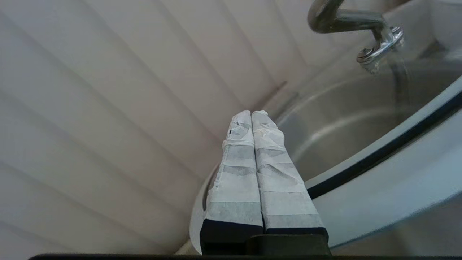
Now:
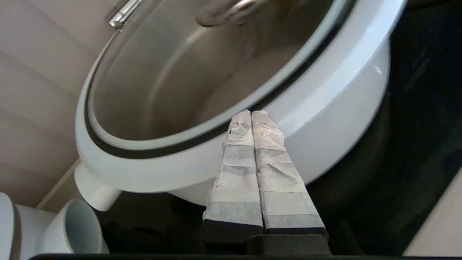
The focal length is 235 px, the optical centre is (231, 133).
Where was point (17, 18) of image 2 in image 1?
[182, 124]
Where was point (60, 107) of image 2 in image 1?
[191, 189]
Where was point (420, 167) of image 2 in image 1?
out of view
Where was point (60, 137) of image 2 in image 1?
[184, 215]
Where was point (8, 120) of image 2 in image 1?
[154, 200]
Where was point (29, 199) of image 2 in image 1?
out of view
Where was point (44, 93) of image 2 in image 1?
[183, 178]
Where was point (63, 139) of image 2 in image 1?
[186, 217]
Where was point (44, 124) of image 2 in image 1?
[176, 204]
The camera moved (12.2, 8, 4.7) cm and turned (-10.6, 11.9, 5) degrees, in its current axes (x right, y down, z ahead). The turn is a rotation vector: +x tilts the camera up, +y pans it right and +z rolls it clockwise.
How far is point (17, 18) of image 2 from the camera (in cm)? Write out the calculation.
Same point in image 1: (182, 124)
Lens distortion: small
With the camera's turn undone = (182, 124) rotated by (10.6, -11.9, -5) degrees = (123, 84)
Shift in x = 123 - 17 = 106 px
Pixels from centre = 123 - 231 = -108 px
Depth = (focal length * move right - pixels from centre * move ahead) / shift = (235 * 12.2 - (-108) * 4.7) / 106 = (2867 - (-507.6)) / 106 = 3374.6 / 106 = 31.8 cm
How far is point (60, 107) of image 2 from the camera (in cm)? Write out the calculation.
Same point in image 1: (191, 189)
Lens distortion: small
With the camera's turn undone = (191, 189) rotated by (10.6, -11.9, -5) degrees = (143, 152)
Shift in x = 143 - 60 = 83 px
Pixels from centre = 143 - 231 = -88 px
Depth = (focal length * move right - pixels from centre * move ahead) / shift = (235 * 12.2 - (-88) * 4.7) / 83 = (2867 - (-413.6)) / 83 = 3280.6 / 83 = 39.5 cm
